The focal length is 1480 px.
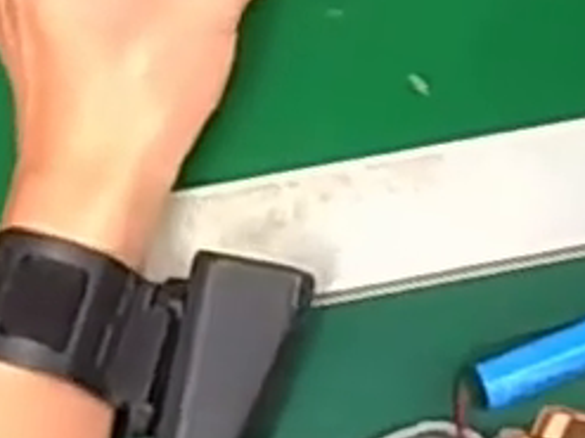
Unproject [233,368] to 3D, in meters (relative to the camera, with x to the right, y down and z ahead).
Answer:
(-0.015, 0.039, 0.391)

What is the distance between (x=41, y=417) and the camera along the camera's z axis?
0.380m

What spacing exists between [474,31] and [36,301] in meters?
0.345

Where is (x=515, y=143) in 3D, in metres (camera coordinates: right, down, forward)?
(0.068, -0.023, 0.449)

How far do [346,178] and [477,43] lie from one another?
248 mm

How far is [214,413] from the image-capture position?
39.0 centimetres

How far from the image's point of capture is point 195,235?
441 mm

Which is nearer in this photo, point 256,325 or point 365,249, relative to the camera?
point 256,325

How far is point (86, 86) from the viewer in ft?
1.319

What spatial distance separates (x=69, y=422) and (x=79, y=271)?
39mm

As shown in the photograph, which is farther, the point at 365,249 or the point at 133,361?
the point at 365,249

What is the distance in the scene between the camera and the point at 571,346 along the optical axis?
41.3cm

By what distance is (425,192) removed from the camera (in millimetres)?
442

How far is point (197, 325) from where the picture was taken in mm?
393

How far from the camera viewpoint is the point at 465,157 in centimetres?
44.8

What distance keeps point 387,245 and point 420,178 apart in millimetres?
23

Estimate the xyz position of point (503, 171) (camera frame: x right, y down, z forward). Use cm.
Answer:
(6.4, -1.4, 44.5)

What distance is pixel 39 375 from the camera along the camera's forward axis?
38.5 cm

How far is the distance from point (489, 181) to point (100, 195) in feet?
0.389

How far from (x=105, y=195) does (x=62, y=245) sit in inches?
0.69

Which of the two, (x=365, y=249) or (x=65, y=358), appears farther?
(x=365, y=249)
